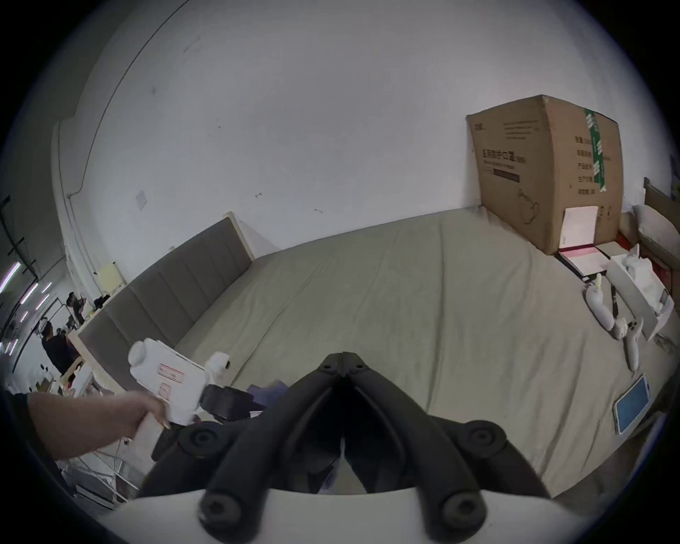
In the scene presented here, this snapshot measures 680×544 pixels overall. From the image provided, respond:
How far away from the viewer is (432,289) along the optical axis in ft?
1.648

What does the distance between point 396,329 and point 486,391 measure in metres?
0.238

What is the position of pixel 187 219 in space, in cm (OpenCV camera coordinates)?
(-125.1, -43.5, 130.6)

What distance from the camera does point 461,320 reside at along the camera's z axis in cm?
38.4

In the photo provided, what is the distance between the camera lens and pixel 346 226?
1145mm

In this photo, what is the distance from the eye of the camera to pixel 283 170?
40.26 inches

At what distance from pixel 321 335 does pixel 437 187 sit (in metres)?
0.941

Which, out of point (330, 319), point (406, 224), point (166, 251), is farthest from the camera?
point (166, 251)

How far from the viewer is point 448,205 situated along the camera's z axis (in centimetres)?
96.7

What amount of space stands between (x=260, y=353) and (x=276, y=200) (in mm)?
925

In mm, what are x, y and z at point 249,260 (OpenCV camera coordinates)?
(-628, -85, 1311)

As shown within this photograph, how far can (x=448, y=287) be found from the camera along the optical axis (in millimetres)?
485

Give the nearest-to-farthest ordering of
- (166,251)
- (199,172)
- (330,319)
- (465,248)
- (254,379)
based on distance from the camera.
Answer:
(254,379), (330,319), (465,248), (199,172), (166,251)

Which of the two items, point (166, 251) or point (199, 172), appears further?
point (166, 251)

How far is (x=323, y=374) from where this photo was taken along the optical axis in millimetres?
87

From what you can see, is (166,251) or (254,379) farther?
(166,251)

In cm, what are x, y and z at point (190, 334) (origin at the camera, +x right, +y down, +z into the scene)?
(-67.8, 28.4, 72.1)

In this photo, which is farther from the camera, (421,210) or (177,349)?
(421,210)

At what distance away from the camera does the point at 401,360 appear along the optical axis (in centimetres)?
36.2

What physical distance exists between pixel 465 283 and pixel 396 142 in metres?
0.784

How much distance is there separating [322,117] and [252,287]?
93.7 centimetres

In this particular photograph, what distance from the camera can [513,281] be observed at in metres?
0.404

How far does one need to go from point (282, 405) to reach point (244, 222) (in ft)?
4.565
